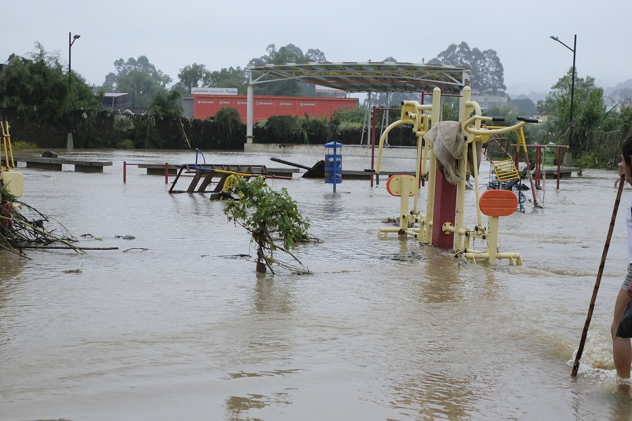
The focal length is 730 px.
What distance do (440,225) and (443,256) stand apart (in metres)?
0.71

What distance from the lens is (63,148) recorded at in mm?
46027

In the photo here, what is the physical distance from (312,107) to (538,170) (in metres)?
40.0

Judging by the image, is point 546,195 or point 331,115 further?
point 331,115

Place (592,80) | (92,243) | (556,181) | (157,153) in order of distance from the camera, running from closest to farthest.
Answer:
(92,243) < (556,181) < (157,153) < (592,80)

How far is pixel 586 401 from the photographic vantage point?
4.46 meters

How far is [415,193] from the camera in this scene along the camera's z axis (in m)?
12.7

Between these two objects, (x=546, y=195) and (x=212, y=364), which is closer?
(x=212, y=364)

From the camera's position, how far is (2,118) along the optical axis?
43207 millimetres

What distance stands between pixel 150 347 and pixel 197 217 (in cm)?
963

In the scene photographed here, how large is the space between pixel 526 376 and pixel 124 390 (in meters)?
2.70

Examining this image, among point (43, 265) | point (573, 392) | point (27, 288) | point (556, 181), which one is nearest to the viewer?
point (573, 392)

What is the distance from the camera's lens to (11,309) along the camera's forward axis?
664 cm

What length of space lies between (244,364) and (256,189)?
347 centimetres

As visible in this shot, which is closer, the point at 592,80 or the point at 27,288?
the point at 27,288

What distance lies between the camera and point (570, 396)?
4.56m

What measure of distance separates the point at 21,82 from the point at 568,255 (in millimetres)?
39320

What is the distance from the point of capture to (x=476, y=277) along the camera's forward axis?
893 centimetres

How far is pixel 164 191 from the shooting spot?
20.9 m

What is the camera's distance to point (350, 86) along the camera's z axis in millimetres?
44733

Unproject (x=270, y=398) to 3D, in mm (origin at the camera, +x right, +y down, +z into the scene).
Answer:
(-274, 1131, 4358)

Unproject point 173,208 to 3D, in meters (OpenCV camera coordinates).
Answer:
(-3.21, -0.03, 16.58)

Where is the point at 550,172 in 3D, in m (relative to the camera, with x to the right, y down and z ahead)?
(10.13, -1.63, 31.61)
